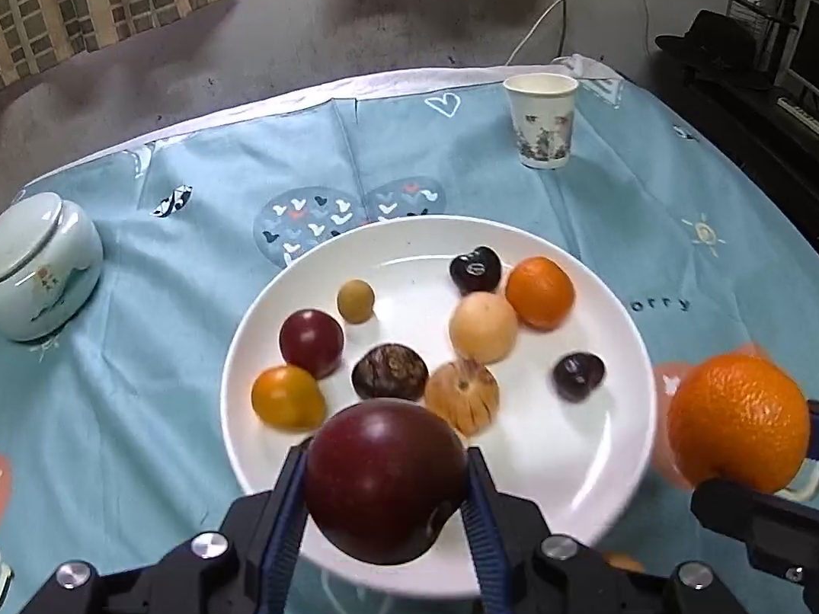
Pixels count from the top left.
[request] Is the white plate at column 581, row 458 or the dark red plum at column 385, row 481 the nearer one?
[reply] The dark red plum.
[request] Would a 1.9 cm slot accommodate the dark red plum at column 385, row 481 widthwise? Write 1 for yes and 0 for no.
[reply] 0
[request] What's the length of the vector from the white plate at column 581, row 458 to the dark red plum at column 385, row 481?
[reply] 19.5 cm.
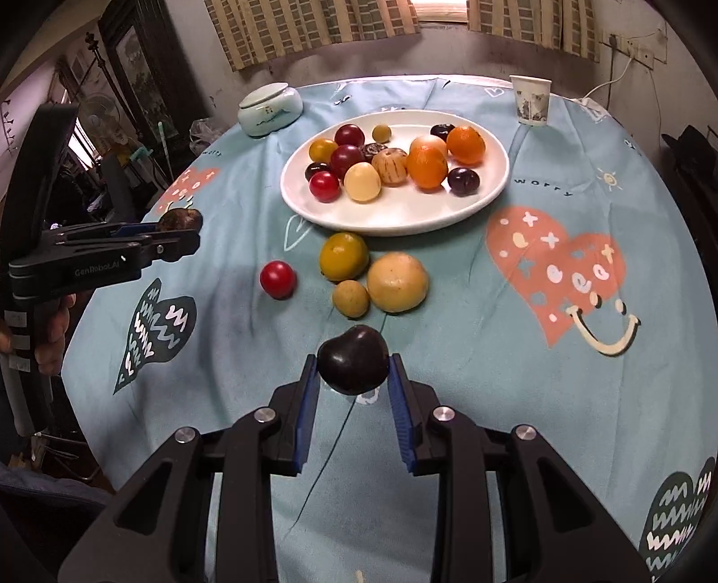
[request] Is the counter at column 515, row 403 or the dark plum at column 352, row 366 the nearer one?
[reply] The dark plum.
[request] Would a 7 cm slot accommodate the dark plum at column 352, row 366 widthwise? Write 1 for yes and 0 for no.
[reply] 1
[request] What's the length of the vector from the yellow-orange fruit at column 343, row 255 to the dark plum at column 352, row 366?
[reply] 11.9 cm.
